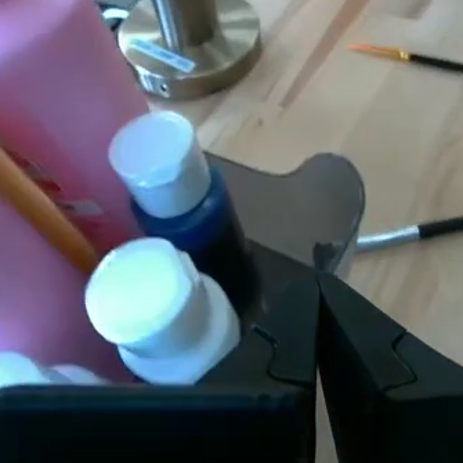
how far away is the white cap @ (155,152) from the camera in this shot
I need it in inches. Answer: 5.0
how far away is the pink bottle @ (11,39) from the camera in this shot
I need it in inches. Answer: 4.4
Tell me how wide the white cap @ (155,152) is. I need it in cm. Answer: 2.4
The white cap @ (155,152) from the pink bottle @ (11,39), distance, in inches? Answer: 1.7
